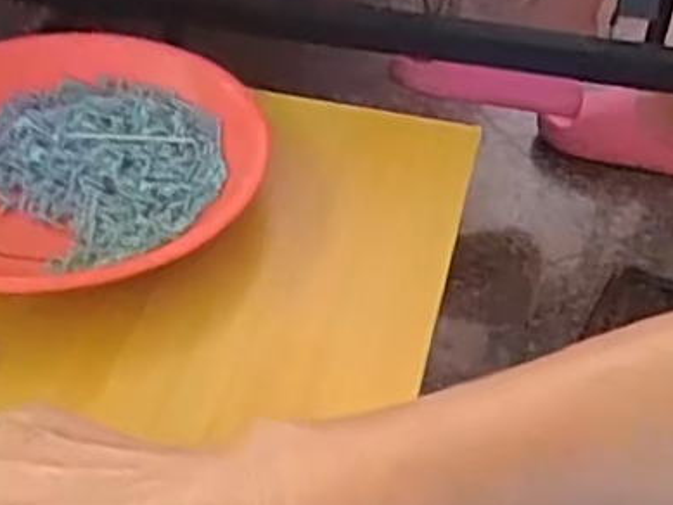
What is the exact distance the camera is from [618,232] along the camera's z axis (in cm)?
128.8

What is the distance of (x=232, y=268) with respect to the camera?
44.6 centimetres

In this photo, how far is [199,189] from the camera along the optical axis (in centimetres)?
47.0

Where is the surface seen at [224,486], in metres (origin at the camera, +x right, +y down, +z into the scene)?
(-0.030, 0.062, 0.270)

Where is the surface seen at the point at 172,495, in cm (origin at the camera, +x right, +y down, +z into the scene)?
(-4.3, 6.4, 26.7)

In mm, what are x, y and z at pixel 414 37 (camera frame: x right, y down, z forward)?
(56, -155, 741)

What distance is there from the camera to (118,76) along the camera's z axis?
1.746 feet

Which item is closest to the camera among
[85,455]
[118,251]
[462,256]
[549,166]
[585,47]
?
[85,455]

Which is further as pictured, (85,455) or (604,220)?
(604,220)

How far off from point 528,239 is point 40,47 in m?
0.870

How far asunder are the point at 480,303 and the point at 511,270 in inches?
3.01

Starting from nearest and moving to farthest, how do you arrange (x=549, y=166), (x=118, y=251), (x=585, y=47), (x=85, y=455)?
(x=85, y=455) < (x=118, y=251) < (x=585, y=47) < (x=549, y=166)

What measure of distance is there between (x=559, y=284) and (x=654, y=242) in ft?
0.456

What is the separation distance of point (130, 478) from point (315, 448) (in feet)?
0.172

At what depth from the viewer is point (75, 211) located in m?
0.462

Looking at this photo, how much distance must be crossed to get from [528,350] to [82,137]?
2.539ft

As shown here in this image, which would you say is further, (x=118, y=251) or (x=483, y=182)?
(x=483, y=182)

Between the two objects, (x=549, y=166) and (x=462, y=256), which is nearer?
(x=462, y=256)

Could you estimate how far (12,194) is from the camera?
47.2cm

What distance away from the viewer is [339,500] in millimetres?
274

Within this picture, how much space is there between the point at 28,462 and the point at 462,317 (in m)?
0.930

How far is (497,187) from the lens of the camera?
4.465 ft

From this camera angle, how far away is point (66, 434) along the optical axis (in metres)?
0.288
